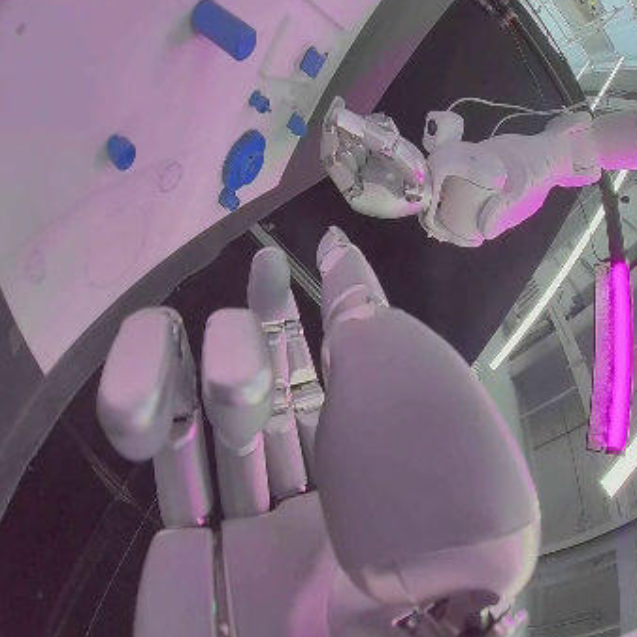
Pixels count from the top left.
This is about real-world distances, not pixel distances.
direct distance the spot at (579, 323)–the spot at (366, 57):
3548 mm.
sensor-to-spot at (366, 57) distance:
357 mm.
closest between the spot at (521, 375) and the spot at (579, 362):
The spot at (579, 362).
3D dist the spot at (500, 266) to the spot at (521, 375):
2490 mm.
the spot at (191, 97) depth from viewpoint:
153 mm.
